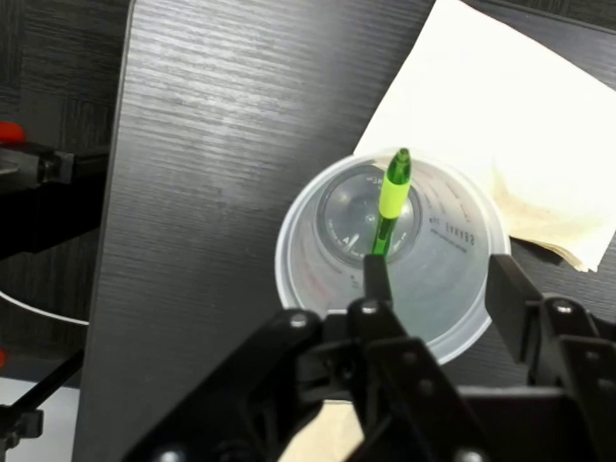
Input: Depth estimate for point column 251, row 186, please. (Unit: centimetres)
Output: 28.8 cm
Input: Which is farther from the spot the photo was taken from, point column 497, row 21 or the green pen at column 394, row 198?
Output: point column 497, row 21
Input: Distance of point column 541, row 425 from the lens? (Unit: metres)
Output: 0.084 m
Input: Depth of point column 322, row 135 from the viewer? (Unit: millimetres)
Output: 280 mm
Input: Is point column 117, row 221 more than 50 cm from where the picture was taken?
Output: no
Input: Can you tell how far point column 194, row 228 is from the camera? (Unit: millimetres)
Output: 294 mm
